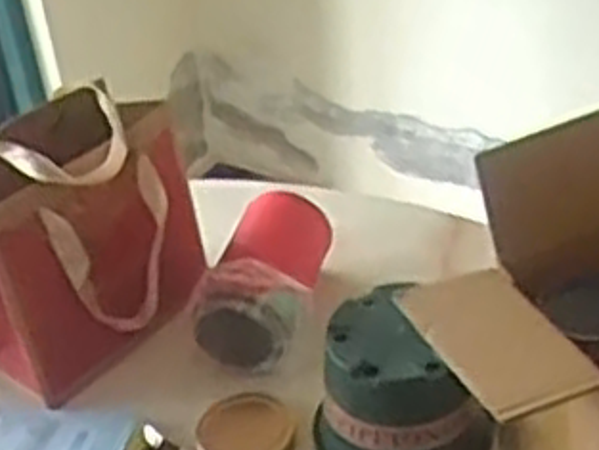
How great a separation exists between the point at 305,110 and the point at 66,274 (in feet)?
4.231

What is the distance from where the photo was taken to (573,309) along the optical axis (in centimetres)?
87.8

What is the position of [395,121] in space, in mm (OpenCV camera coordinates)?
(168, -181, 2119)

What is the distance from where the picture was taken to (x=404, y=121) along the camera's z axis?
2.110m

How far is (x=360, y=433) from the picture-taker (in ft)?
2.895

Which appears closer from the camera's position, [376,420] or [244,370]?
[376,420]

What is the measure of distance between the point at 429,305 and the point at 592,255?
0.197 meters

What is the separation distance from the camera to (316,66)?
2.085 meters

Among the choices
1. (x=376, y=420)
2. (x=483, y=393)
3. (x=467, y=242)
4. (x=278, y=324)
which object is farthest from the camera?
(x=467, y=242)

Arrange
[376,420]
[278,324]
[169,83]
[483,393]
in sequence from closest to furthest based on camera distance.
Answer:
1. [483,393]
2. [376,420]
3. [278,324]
4. [169,83]

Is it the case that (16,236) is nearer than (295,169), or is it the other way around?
(16,236)

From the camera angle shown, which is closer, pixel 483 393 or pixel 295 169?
pixel 483 393

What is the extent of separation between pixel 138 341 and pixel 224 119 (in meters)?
1.344

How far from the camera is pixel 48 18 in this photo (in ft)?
6.355

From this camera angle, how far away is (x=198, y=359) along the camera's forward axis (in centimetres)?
100.5

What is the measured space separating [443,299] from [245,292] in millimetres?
250

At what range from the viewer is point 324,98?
7.087ft

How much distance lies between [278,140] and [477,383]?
1633 mm

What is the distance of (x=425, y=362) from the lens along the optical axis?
84.6 cm

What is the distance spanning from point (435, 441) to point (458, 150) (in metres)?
1.275

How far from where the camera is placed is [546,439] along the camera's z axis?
0.840m

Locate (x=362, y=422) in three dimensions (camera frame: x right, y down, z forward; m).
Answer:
(0.046, 0.143, 0.877)

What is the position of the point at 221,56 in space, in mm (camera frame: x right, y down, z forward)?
(-140, -302, 2192)
